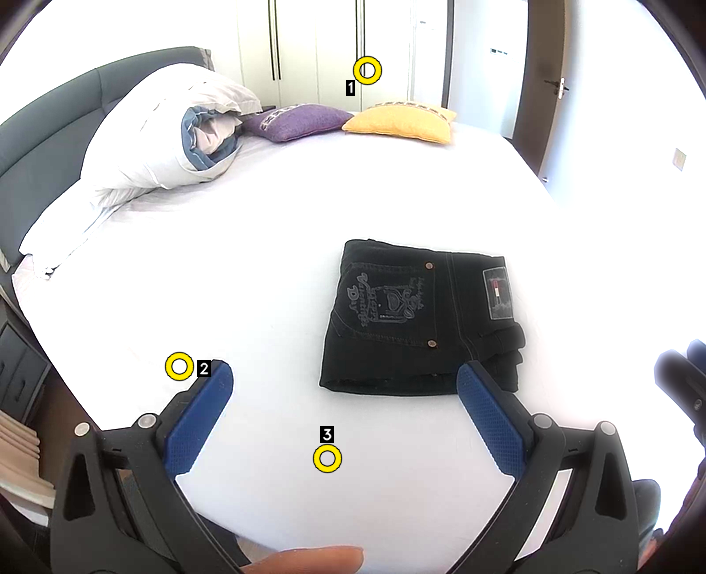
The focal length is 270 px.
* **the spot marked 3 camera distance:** 29.4cm
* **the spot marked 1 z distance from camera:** 201.0cm
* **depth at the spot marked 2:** 37.3cm
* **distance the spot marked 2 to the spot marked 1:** 281.7cm
